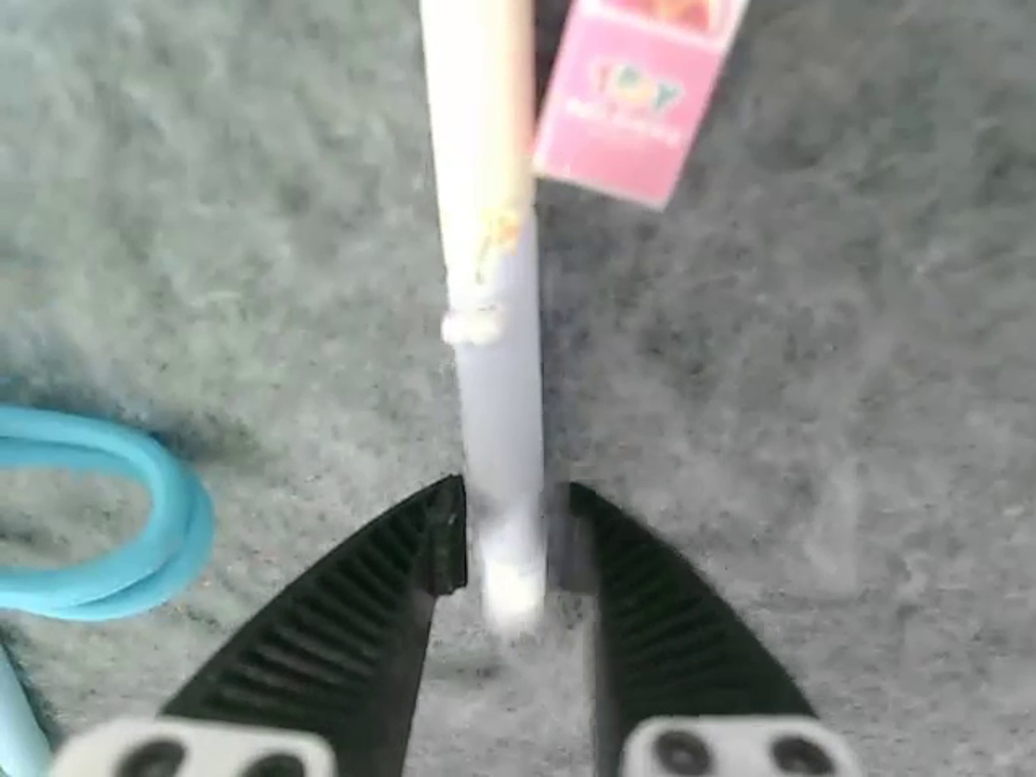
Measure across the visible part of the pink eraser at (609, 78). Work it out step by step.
Real span ≈ 1.7 cm
Edges: (553, 62), (705, 106)
Span in the image = √((705 - 553)² + (106 - 62)²) = 158 px
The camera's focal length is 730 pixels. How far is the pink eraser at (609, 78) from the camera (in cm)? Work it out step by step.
Depth = focal length · real span / span in the image = 730 · 1.7 / 158 = 7.9 cm
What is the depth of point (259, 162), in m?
0.10
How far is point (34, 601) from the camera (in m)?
0.11
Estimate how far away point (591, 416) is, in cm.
12.0
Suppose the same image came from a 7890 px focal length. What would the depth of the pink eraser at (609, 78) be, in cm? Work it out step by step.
Depth = focal length · real span / span in the image = 7890 · 1.7 / 158 = 84.9 cm
